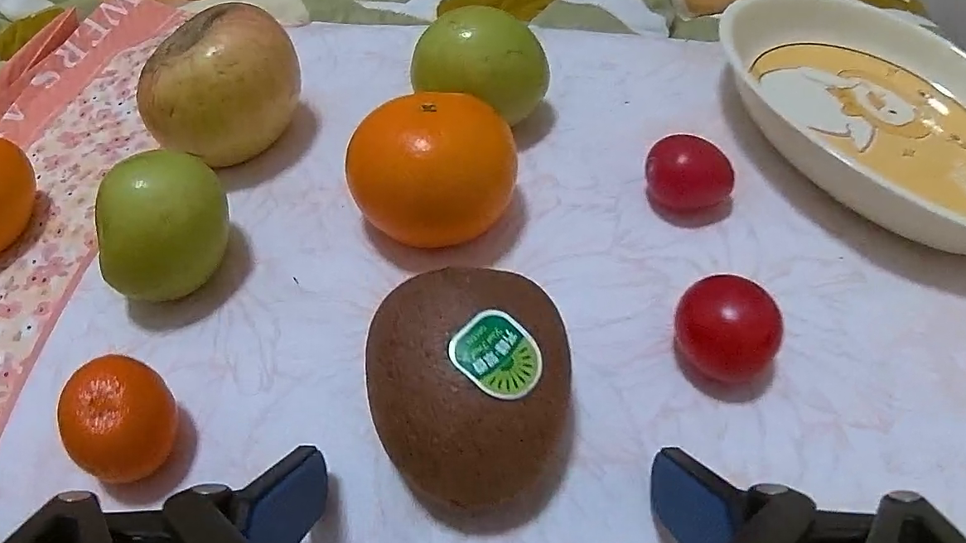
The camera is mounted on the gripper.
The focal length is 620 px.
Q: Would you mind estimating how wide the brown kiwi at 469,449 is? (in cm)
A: About 4.9 centimeters across.
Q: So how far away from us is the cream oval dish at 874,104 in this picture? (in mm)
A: The cream oval dish at 874,104 sits about 265 millimeters away.
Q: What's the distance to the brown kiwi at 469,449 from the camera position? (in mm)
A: The depth is 137 millimeters.
